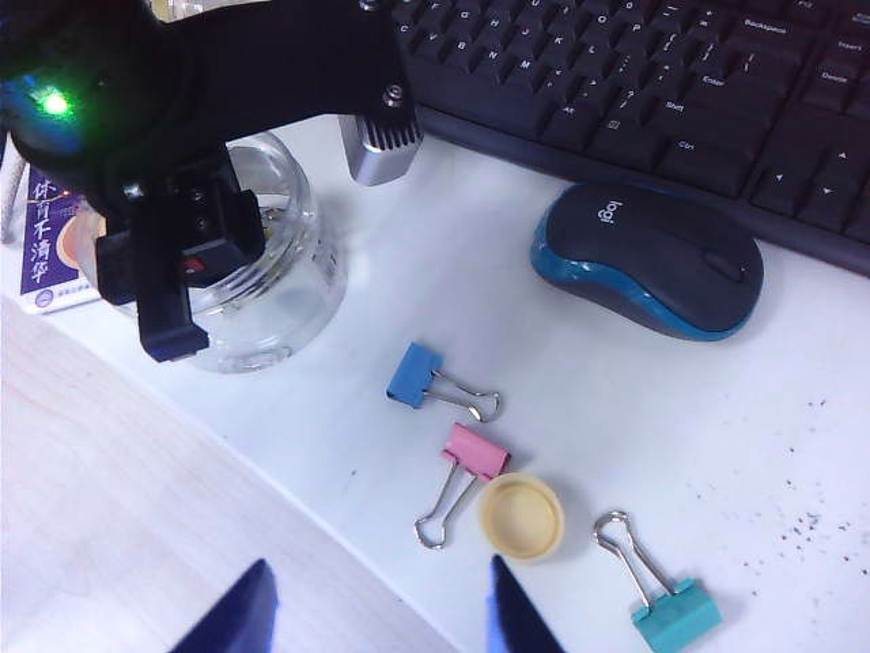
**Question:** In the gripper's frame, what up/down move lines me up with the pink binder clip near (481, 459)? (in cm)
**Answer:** down by 9.5 cm

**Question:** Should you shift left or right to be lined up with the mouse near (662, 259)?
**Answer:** right

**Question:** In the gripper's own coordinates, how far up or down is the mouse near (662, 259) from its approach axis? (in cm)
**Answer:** down by 2.6 cm

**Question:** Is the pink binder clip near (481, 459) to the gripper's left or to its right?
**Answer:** right

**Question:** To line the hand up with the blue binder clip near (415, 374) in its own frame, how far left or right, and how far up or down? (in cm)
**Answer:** left by 0.7 cm, down by 7.9 cm

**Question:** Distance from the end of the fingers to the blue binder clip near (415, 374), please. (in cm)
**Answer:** 17.7 cm

